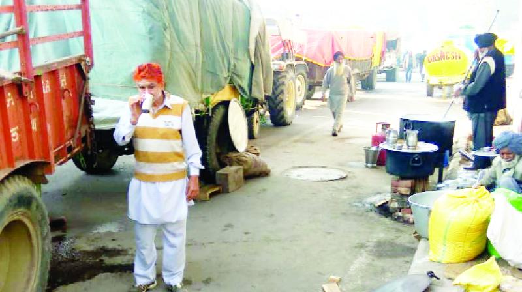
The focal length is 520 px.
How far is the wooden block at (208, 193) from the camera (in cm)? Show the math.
Edges: (195, 200), (221, 187)
Actual span ≈ 37.7 cm
Apparent span = √((221 − 195)² + (200 − 187)²) = 29 px
Distance = focal length × actual span ÷ apparent span = 520 × 37.7 ÷ 29 = 676.0 cm
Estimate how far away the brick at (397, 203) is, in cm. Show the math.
Edges: (388, 204), (408, 203)
Actual span ≈ 23.4 cm
Apparent span = √((408 − 388)² + (204 − 203)²) = 20 px
Distance = focal length × actual span ÷ apparent span = 520 × 23.4 ÷ 20 = 608.4 cm
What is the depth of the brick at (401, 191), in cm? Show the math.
Edges: (391, 190), (410, 191)
Actual span ≈ 22.6 cm
Apparent span = √((410 − 391)² + (191 − 190)²) = 19 px
Distance = focal length × actual span ÷ apparent span = 520 × 22.6 ÷ 19 = 618.5 cm
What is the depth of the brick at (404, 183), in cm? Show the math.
Edges: (391, 183), (414, 183)
Actual span ≈ 26.3 cm
Apparent span = 414 − 391 = 23 px
Distance = focal length × actual span ÷ apparent span = 520 × 26.3 ÷ 23 = 594.6 cm
